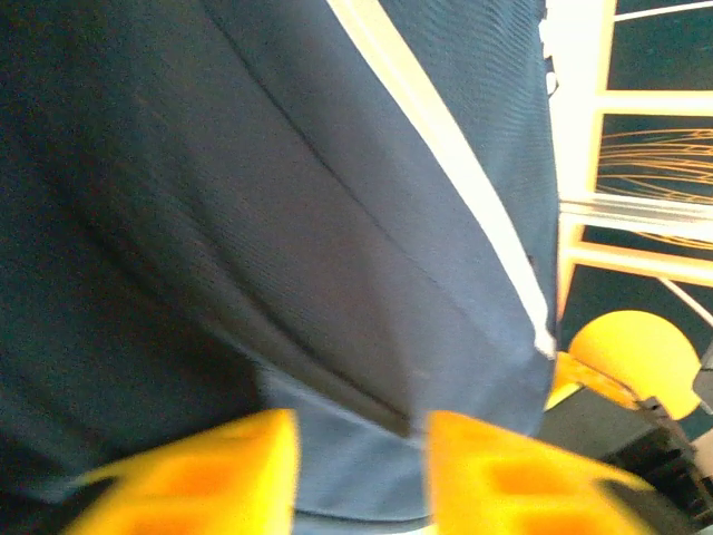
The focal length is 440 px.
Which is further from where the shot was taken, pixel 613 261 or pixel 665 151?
pixel 613 261

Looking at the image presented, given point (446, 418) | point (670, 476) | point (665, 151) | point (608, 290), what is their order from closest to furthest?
point (446, 418)
point (670, 476)
point (665, 151)
point (608, 290)

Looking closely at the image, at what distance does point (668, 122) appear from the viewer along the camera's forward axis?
22.34 inches

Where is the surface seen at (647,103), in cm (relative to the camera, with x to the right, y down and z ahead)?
(37.0, -21.1, 55.0)

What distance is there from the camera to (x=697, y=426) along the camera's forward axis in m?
0.630

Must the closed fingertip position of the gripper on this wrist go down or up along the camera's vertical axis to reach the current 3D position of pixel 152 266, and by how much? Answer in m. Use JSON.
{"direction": "up", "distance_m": 0.035}

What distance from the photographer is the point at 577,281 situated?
764 millimetres

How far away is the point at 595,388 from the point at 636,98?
1.612 ft

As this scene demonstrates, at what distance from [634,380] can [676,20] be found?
497 mm

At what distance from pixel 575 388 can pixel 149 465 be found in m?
0.203

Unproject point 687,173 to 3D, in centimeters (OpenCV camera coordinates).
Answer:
(49.3, -14.3, 64.4)

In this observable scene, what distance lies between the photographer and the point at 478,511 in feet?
0.199

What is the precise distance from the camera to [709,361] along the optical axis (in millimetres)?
649

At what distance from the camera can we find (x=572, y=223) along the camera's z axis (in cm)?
80.2

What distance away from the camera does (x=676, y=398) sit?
2.133 feet

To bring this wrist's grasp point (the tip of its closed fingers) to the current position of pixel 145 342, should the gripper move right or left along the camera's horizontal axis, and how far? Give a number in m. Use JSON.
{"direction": "left", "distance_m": 0.037}

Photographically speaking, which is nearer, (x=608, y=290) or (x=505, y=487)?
(x=505, y=487)

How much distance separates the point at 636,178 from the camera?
69.2 cm

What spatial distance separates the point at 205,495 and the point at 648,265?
2.762 ft

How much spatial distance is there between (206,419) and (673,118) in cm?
68.6

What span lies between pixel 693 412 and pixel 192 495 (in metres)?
0.795

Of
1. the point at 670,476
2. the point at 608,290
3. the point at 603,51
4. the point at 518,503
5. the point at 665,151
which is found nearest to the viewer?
the point at 518,503

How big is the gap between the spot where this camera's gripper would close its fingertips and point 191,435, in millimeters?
35

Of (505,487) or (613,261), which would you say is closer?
(505,487)

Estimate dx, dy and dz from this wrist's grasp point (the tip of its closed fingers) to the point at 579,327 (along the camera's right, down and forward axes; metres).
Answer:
(0.377, 0.061, 0.642)

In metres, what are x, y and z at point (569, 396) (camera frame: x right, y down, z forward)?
(0.105, 0.062, 0.214)

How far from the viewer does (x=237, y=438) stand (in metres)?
0.077
